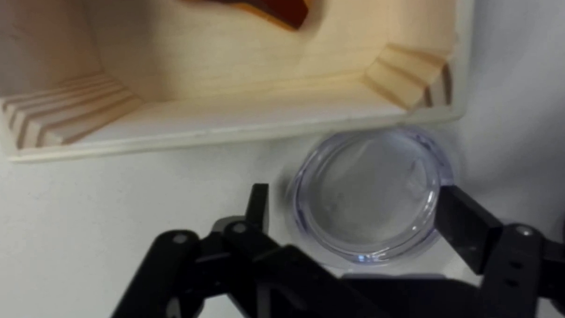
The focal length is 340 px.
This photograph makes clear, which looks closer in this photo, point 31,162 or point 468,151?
point 31,162

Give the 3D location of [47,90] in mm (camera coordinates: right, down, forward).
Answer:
(-75, -22, 112)

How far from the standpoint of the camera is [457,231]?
0.455ft

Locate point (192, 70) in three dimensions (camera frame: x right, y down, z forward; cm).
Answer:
(-3.9, -3.9, 15.0)

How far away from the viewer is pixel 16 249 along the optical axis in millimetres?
183

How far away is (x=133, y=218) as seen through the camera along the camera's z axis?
0.178 m

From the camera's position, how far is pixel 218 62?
0.149 meters

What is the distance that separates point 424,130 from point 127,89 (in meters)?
0.137

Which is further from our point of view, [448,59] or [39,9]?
[39,9]

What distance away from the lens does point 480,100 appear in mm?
160

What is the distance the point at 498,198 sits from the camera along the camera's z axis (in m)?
0.178

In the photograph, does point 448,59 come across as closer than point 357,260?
Yes

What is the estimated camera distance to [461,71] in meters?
0.093

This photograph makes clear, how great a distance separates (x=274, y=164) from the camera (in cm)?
16.9

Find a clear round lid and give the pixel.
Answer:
[366, 191]

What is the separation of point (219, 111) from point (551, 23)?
14.7 cm

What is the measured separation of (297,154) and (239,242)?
0.067m

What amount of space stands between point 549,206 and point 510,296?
13.5 centimetres
